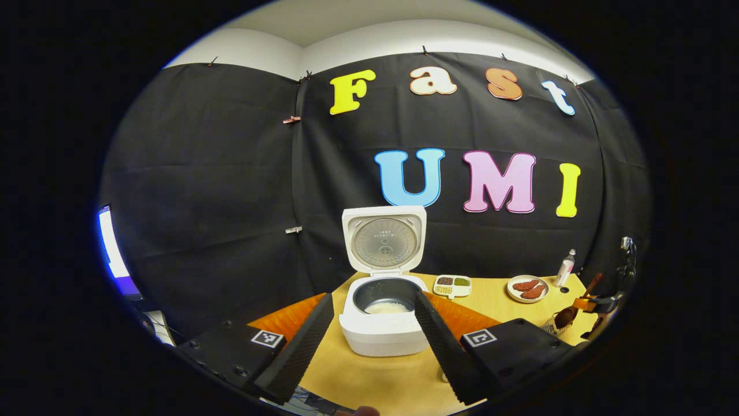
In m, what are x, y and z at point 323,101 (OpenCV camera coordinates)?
(-0.280, -0.729, 0.877)

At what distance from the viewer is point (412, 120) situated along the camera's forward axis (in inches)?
29.38

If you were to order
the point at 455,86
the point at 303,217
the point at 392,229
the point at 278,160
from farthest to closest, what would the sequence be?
the point at 303,217
the point at 278,160
the point at 455,86
the point at 392,229

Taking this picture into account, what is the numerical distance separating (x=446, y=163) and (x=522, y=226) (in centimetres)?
49.7

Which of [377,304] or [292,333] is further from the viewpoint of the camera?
[377,304]

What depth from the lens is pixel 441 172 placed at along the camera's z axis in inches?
29.39

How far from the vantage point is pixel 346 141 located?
0.878 m

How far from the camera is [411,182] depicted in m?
0.812

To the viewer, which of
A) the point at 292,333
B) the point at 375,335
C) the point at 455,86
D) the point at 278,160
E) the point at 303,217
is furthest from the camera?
the point at 303,217

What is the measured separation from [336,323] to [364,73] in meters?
1.325

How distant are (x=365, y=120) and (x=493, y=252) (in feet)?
3.138

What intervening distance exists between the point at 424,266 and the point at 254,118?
1247 mm

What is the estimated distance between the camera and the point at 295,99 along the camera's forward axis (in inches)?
36.45

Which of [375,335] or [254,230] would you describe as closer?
[375,335]

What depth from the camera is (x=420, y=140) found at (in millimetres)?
754

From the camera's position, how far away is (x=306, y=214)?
1023 millimetres

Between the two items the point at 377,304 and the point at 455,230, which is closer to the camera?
the point at 377,304

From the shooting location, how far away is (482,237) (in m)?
0.723

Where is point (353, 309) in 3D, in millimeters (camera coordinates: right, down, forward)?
(-45, 292, 420)

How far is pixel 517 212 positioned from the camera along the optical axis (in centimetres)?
64.4

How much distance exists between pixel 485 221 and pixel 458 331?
78.4 centimetres

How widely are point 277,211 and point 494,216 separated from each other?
3.536 feet

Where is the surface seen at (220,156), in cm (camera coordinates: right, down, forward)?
(-69.4, -28.9, 60.8)
